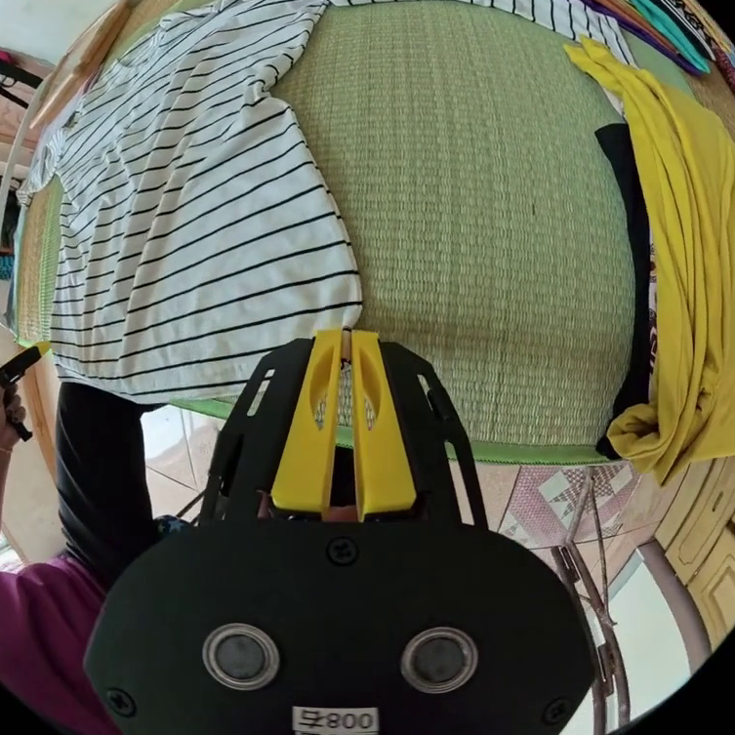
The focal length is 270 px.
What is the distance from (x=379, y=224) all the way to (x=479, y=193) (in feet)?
0.30

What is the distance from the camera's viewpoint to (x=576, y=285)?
0.19 meters

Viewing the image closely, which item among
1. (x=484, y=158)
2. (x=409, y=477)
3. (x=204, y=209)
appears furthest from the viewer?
(x=204, y=209)

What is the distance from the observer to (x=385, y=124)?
189mm

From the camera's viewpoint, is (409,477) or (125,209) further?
(125,209)

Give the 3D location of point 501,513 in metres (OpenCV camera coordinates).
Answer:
(0.527, 0.576, 0.921)

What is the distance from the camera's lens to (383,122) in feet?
0.62

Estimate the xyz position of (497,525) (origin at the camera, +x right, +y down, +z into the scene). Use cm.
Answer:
(52.6, 63.8, 93.4)

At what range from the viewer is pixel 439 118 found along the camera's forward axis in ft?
0.59

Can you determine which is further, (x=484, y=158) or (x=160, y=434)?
(x=160, y=434)

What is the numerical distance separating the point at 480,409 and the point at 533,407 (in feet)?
0.16

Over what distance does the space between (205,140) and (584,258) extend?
0.42m

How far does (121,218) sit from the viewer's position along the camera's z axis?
0.25 meters

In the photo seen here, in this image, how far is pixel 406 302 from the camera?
222mm

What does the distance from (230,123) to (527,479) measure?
121.5cm

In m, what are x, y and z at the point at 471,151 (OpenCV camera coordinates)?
(0.098, -0.187, 0.184)

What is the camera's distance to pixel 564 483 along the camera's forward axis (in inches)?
33.34

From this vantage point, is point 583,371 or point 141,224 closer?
point 583,371

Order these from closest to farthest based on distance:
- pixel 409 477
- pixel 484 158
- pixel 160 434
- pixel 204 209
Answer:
1. pixel 409 477
2. pixel 484 158
3. pixel 204 209
4. pixel 160 434

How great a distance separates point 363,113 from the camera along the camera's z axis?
0.19 m

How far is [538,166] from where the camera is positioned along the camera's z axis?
17.5 centimetres

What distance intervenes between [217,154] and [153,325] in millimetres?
215

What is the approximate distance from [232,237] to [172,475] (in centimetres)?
151.7
